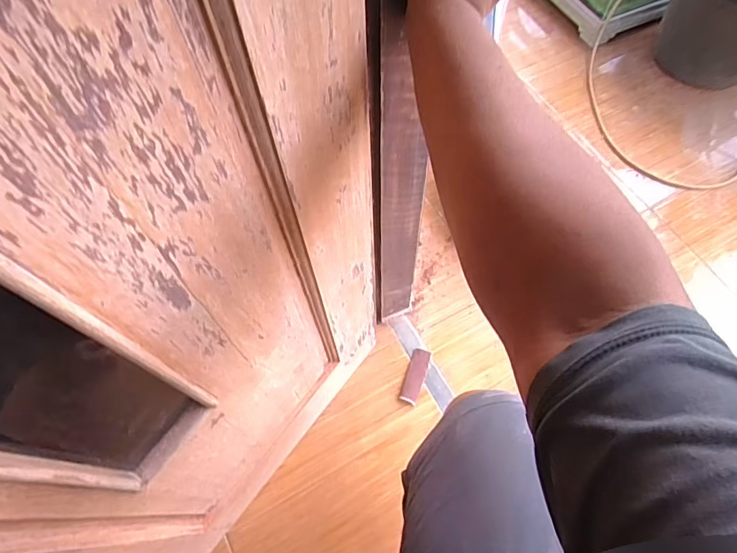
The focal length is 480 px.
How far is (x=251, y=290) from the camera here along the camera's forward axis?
39.5 cm

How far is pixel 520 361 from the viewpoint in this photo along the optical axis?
0.262 m

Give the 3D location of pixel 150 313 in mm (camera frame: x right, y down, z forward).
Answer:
(-138, 24, 301)

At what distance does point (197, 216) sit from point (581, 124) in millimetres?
1107

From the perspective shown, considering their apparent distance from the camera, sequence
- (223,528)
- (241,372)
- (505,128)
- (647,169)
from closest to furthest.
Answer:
(505,128) → (241,372) → (223,528) → (647,169)

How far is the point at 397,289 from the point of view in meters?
0.812

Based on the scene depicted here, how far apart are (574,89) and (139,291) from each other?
1182mm

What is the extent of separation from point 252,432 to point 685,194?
103.1cm

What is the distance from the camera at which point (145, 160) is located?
234mm

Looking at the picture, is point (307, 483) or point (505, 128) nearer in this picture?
point (505, 128)

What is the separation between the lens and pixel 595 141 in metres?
1.130

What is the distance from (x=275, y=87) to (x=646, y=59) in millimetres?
1267

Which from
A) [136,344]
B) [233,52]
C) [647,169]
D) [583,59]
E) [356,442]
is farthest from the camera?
[583,59]

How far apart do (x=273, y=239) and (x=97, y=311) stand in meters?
0.148

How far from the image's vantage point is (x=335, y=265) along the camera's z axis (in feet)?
1.669

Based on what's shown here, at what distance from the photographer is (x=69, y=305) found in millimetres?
238

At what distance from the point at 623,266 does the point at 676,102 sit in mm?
1212

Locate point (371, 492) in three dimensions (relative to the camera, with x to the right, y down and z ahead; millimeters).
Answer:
(5, 351, 772)

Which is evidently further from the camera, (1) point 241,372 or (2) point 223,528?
(2) point 223,528

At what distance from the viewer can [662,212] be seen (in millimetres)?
1030

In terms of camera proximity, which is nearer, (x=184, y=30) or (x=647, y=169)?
(x=184, y=30)

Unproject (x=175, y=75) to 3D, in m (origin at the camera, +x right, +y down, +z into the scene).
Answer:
(-0.090, -0.094, 0.221)

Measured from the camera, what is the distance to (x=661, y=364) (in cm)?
19.8
